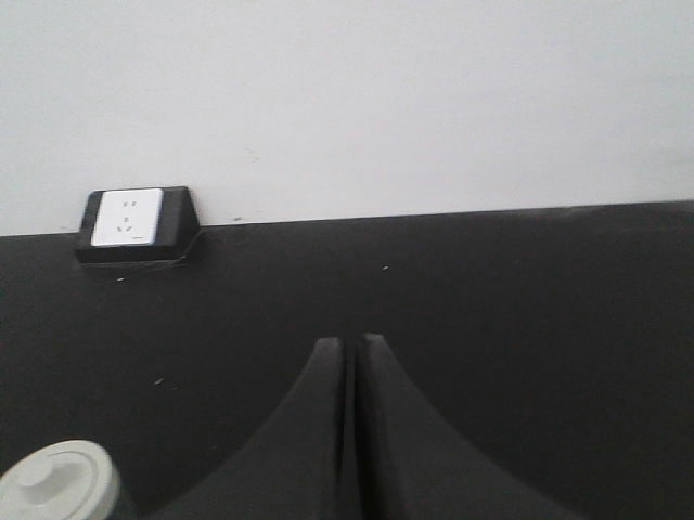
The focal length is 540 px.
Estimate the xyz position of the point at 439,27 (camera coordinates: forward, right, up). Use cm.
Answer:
(61.7, 10.5, 24.7)

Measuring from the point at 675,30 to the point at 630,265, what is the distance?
0.869 feet

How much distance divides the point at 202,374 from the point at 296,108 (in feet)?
1.146

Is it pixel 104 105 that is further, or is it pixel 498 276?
pixel 104 105

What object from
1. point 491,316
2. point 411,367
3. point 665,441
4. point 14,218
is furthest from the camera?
point 14,218

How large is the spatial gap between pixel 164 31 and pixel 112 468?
19.61 inches

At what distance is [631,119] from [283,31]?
432 mm

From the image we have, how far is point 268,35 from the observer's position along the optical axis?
63.9cm

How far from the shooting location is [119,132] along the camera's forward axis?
0.733m

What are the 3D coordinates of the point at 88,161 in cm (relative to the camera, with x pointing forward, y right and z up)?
(76.3, -36.6, 11.6)

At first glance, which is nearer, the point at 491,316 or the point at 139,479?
the point at 139,479

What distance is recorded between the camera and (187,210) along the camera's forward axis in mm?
764

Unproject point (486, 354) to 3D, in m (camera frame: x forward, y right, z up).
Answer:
(0.516, 0.133, -0.107)

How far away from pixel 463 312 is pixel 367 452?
0.499m

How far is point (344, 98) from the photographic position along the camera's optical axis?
2.217 feet

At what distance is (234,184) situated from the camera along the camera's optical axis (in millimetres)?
762

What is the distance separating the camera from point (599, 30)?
605mm

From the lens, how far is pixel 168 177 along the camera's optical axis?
765 millimetres

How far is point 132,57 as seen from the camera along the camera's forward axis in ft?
2.198

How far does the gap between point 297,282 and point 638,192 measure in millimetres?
460

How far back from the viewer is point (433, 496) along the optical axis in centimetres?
6.6

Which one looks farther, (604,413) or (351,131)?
(351,131)

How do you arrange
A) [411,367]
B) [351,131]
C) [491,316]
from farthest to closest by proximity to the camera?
[351,131], [491,316], [411,367]
